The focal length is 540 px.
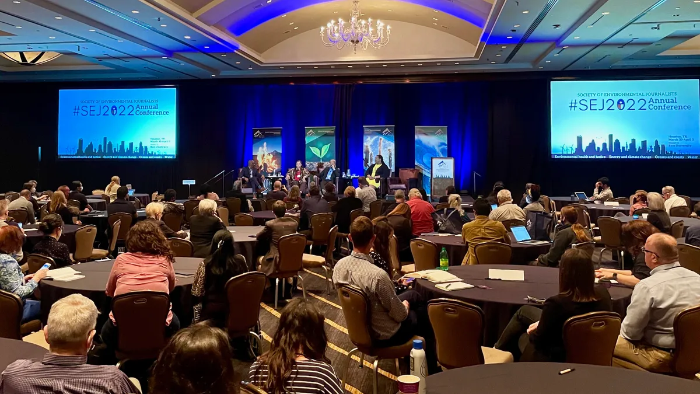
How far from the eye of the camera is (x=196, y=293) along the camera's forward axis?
4125mm

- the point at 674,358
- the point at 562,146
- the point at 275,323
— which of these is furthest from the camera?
the point at 562,146

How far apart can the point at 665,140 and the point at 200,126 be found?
1395 cm

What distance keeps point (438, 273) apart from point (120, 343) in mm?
2456

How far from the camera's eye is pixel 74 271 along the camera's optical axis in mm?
4566

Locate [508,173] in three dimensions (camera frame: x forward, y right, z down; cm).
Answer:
(1666, 489, -74)

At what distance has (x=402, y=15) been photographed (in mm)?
14484

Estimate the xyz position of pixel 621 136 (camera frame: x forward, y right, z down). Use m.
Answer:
(15.14, 7.60, -1.70)

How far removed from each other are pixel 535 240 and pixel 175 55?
34.2 ft

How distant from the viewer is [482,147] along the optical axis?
1702 cm

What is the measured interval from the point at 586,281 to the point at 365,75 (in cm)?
1435

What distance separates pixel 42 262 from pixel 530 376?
433 cm

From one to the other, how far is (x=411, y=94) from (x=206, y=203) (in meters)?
12.3

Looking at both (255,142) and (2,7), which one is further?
(255,142)

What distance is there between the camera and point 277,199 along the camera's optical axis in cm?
1124

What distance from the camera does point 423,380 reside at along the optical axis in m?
2.14

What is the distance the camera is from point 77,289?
4.04 meters

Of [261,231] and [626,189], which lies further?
[626,189]

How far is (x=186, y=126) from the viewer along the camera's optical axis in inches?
702

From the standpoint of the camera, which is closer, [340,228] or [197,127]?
[340,228]

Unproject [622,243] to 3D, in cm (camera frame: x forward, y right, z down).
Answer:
(804, 404, 68)

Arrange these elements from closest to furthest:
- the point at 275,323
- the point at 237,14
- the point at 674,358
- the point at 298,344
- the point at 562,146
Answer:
the point at 298,344 < the point at 674,358 < the point at 275,323 < the point at 237,14 < the point at 562,146

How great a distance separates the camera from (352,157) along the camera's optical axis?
17.6m
